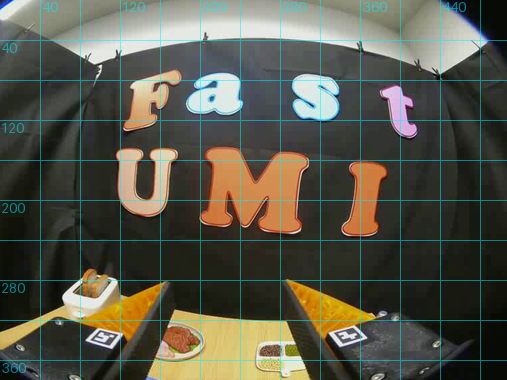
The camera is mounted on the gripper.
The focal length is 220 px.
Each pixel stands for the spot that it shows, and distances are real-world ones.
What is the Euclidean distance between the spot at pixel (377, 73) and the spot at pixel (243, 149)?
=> 76.2 cm.
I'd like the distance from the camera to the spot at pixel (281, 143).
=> 77.1 cm.
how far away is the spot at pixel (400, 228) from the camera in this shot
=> 72.8 cm.
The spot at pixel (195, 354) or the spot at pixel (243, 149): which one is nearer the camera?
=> The spot at pixel (195, 354).
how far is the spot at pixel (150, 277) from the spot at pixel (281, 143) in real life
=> 81.5 cm.
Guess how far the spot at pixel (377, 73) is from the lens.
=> 75.2 cm.
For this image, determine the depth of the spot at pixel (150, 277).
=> 79.2 cm.
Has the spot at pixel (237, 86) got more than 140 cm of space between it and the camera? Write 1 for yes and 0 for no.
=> 0
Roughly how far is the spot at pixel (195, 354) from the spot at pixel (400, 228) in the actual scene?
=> 86.5 cm.
